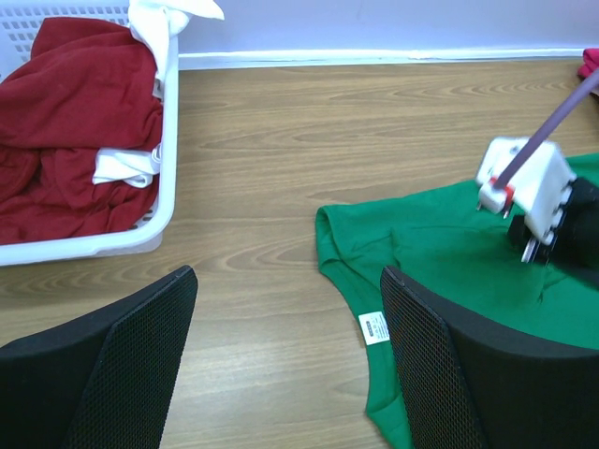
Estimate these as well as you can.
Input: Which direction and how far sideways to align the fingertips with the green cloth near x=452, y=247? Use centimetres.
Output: My estimate is 18.4 cm right.
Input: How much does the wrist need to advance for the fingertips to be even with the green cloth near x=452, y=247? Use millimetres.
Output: I'd say 177 mm.
